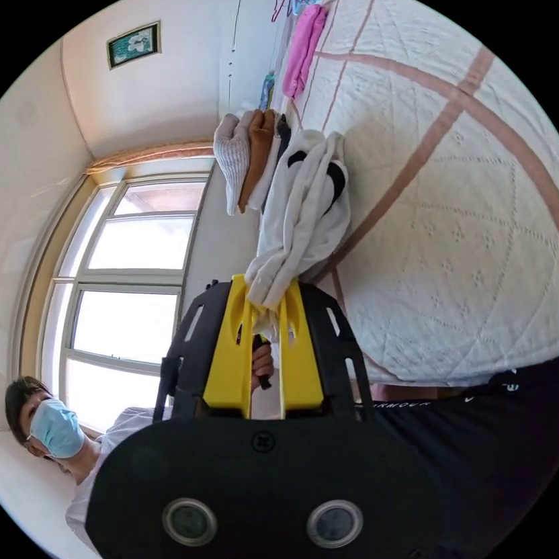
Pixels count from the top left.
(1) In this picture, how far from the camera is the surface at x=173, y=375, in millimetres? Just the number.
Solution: 60
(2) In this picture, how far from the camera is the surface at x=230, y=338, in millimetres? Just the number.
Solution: 76
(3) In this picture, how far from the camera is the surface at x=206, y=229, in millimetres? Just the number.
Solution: 1445
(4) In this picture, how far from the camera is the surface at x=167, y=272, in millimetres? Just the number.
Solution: 1407
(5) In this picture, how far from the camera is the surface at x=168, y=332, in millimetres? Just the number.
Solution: 1279
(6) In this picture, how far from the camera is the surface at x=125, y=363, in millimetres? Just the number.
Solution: 1070
